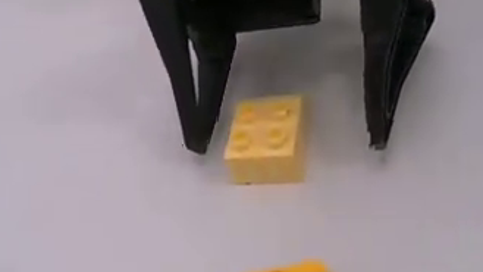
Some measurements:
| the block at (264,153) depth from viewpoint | 24.9 cm. |
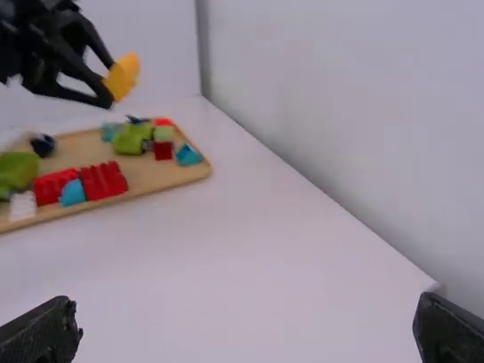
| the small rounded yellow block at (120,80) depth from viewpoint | 35.1 cm. |
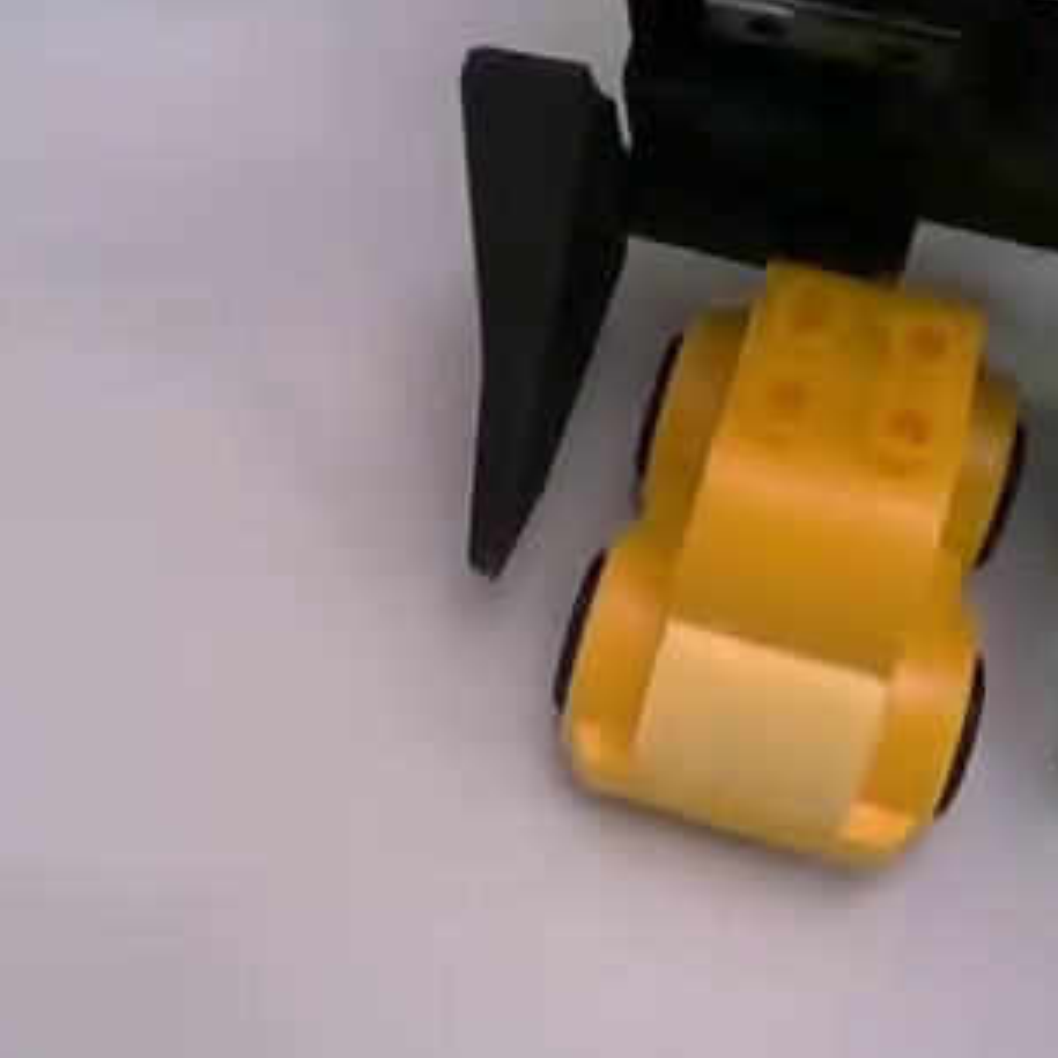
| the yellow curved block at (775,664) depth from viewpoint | 19.1 cm. |
